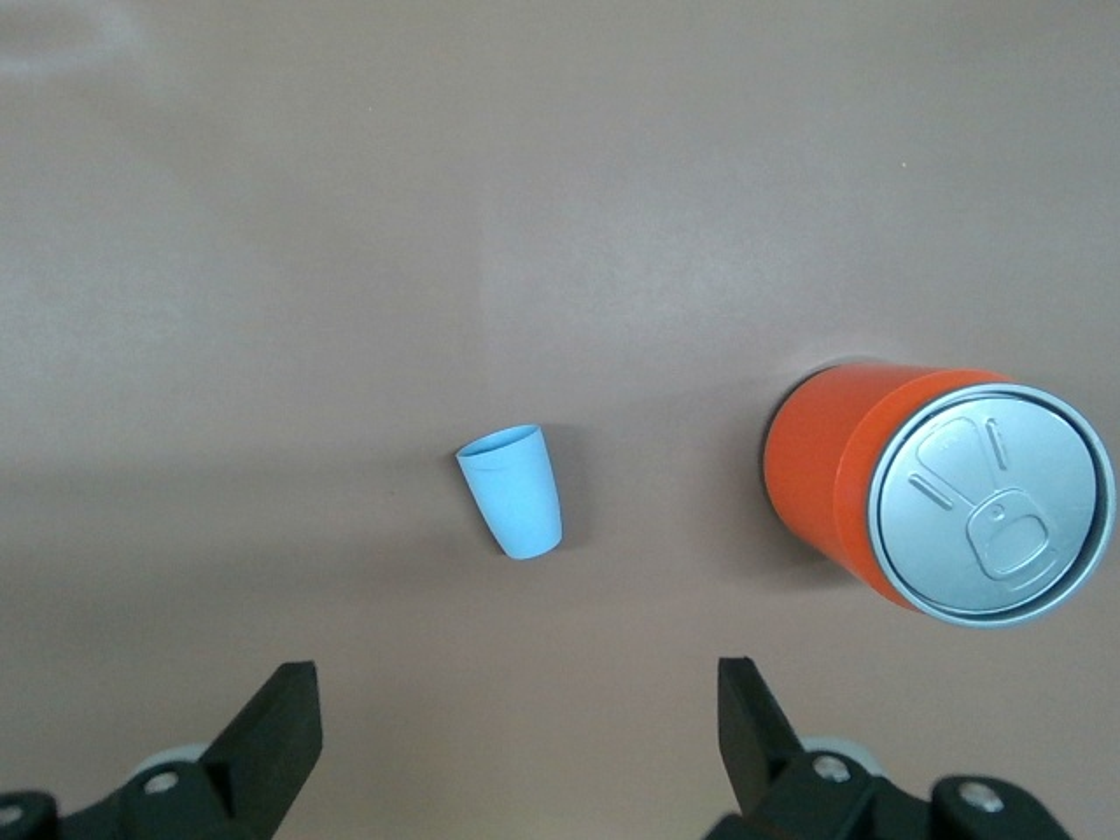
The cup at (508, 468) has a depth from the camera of 57.4 cm.
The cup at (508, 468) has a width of 6.9 cm.
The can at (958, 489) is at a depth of 44.0 cm.
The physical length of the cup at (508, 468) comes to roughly 12.0 cm.
